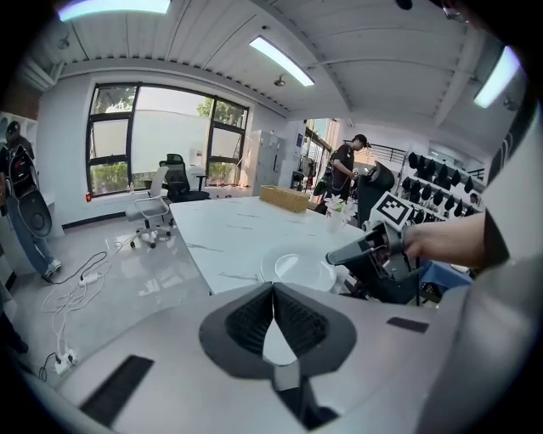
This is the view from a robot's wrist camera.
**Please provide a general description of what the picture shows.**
The picture shows a fisheye view of a bright room with a large white table holding a plate and a tan basket, a black gripper in the foreground, office chairs near a window, and people standing around the room.

**Depth reading at the plate at (297, 267) (m)? A rough figure will do.**
0.3 metres.

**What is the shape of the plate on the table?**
Round

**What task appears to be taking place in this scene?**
Hand-held grippers appear to be in use around a plate on a table.

**Identify whichever of the surface at (184, 184) and the surface at (209, 159) lies farther from the camera.**
The surface at (209, 159).

